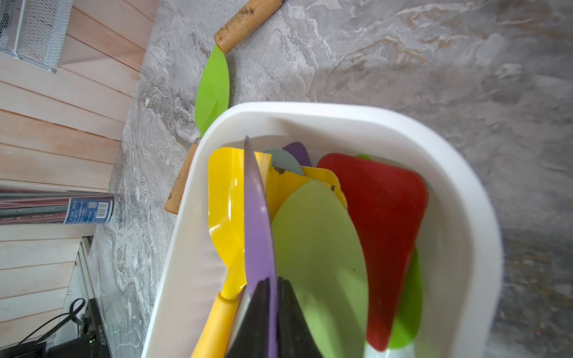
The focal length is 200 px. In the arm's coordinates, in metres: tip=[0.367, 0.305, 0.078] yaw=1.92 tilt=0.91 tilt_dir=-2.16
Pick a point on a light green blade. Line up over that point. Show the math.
Light green blade: pixel (212, 102)
Spot straight below the gripper: (329, 268)
Gap right in the picture: about -0.137 m
Gap up in the picture: about 0.169 m
Picture right, in the arm's axes = (cos(yaw), sin(yaw)) = (cos(1.92), sin(1.92)) = (-0.342, 0.940)
Picture up, in the arm's axes = (-sin(yaw), cos(yaw)) = (-0.940, -0.342)
Move = gap right * picture right + gap up * picture up = -0.137 * (-0.342, 0.940) + 0.169 * (-0.940, -0.342) = (-0.112, -0.187) m
Goal = tip + move = (0.367, 0.305) + (-0.112, -0.187) = (0.255, 0.118) m
Length of the move = sqrt((-0.112)^2 + (-0.187)^2) = 0.218 m
Lined up already (within 0.02 m)? 0.218 >= 0.02, so no
